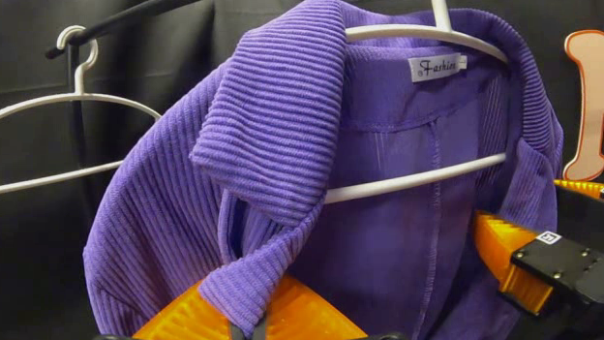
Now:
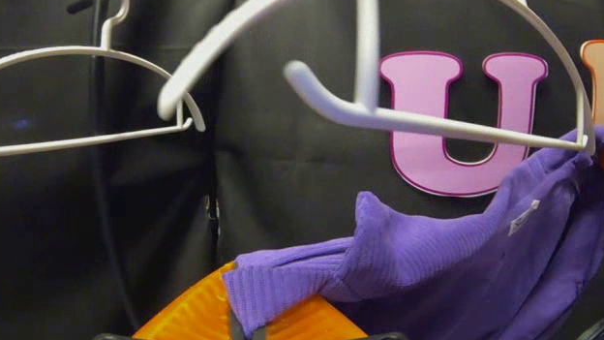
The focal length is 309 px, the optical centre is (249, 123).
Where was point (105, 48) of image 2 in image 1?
[79, 93]
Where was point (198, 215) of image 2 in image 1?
hidden
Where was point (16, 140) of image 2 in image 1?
[13, 179]
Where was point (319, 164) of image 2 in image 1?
hidden
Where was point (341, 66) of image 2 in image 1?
hidden
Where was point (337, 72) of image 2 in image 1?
hidden
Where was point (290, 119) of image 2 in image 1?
hidden
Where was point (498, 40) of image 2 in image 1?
hidden
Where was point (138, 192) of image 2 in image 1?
hidden
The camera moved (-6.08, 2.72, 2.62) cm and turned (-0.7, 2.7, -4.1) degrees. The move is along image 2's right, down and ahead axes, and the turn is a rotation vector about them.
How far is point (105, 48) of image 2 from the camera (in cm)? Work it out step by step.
In image 1: (79, 93)
Lens distortion: too large to triangulate
Depth by eye ≈ 27.2 cm
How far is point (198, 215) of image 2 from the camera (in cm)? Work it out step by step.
In image 1: hidden, so can't triangulate
Depth by eye ≈ 59.1 cm
